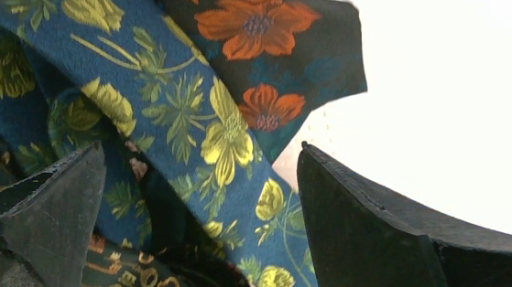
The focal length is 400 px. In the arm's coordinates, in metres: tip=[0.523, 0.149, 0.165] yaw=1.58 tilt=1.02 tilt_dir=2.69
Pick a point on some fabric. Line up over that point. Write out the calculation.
Fabric: at (92, 65)
Spot straight below the gripper: (181, 148)
Error right in the image ≈ -0.039 m
Error up in the image ≈ 0.031 m
Image right, in the arm's axes = (cos(yaw), sin(yaw)) = (cos(1.58), sin(1.58)) = (-0.009, 1.000)
Image up, in the arm's axes = (-sin(yaw), cos(yaw)) = (-1.000, -0.009)
Move = error right · image right + error up · image up = -0.039 · (-0.009, 1.000) + 0.031 · (-1.000, -0.009) = (-0.031, -0.039) m
Goal = tip + move = (0.523, 0.149) + (-0.031, -0.039) = (0.492, 0.110) m
Length of the move = √((-0.031)² + (-0.039)²) = 0.050 m
Lined up before the move (within 0.02 m)? 0.050 ≥ 0.02, so no
